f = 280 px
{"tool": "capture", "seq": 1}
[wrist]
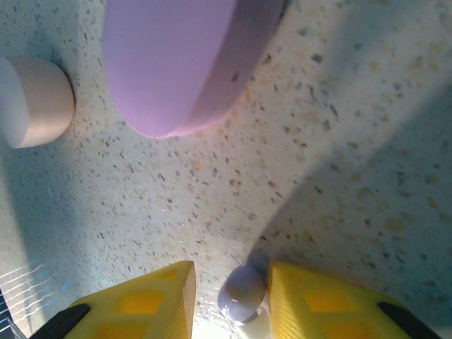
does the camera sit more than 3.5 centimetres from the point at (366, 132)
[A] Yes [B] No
[A]
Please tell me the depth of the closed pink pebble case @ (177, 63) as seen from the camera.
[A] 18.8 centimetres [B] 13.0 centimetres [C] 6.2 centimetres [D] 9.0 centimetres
[C]
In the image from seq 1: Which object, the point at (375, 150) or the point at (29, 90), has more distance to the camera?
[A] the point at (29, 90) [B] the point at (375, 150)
[A]
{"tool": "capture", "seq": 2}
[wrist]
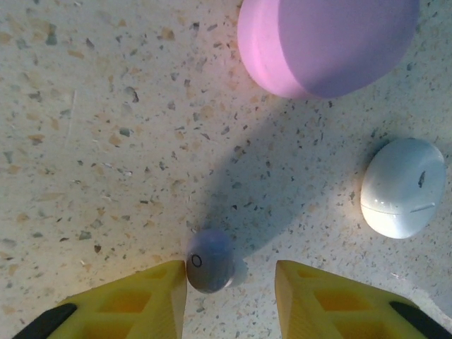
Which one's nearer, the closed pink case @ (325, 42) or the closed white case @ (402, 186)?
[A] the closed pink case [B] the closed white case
[A]
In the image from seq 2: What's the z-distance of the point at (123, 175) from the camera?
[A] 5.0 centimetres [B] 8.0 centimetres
[B]
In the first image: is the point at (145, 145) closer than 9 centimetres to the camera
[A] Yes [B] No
[B]
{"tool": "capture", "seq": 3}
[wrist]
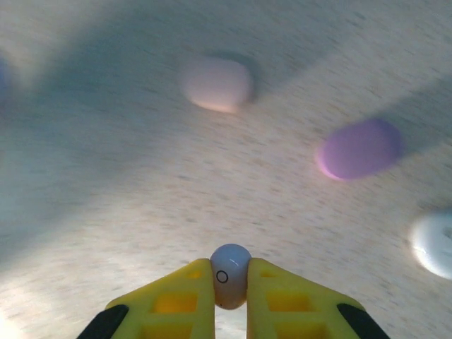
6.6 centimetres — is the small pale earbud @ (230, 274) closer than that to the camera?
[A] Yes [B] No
[B]
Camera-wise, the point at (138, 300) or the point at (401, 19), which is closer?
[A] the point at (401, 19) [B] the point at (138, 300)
[B]
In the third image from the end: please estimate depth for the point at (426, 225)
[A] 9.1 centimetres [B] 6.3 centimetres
[B]
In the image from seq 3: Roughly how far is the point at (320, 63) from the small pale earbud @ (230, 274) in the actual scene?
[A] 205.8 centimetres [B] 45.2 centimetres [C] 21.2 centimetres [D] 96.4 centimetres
[C]
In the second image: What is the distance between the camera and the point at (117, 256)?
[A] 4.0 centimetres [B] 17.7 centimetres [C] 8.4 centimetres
[C]
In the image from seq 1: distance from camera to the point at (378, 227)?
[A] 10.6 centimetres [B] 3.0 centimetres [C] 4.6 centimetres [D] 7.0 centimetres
[D]
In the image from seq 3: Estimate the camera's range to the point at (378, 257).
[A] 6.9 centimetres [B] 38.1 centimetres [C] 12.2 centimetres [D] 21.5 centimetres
[D]
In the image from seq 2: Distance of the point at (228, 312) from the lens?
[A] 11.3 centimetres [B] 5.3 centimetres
[A]
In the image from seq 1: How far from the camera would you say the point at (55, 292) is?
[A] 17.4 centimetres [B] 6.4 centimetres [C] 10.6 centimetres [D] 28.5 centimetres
[D]
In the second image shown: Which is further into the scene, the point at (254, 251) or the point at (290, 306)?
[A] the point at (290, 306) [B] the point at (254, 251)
[B]
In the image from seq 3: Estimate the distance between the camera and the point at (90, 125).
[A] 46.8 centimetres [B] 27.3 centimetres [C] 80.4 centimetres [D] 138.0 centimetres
[B]
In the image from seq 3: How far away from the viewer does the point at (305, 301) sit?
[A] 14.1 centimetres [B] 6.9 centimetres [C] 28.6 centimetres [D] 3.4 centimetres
[B]
